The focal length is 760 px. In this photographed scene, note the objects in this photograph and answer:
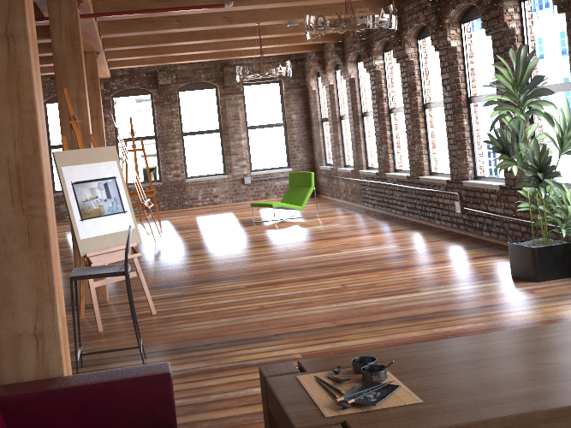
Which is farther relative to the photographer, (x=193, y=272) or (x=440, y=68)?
(x=440, y=68)

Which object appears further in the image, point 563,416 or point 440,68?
point 440,68

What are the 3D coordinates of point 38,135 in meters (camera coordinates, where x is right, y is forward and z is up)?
(-1.06, 3.19, 0.33)

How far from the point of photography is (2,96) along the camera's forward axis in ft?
10.3

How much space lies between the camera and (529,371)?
2.97 m

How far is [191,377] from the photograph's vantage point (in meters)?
5.02

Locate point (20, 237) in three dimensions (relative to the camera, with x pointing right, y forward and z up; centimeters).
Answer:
(-113, 321, -10)

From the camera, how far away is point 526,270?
6973mm

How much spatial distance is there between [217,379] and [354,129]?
9.67m

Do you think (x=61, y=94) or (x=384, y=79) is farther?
(x=384, y=79)

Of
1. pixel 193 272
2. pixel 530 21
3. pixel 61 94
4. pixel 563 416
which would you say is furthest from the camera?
pixel 193 272

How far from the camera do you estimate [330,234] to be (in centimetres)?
1097

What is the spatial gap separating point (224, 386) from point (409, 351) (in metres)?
1.79

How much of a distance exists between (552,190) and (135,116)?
11.4 meters

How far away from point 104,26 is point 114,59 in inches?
120

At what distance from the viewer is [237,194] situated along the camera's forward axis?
17.2 m

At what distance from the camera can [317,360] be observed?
332 cm

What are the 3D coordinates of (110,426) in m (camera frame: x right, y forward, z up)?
(-0.72, 3.13, -0.86)

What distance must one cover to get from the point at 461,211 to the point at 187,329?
4.78 meters

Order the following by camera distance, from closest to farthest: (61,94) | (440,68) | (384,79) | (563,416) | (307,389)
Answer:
(563,416), (307,389), (61,94), (440,68), (384,79)

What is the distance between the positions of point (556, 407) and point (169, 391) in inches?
58.2

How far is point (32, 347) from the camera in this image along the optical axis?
3261 mm

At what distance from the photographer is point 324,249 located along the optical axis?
9.73m
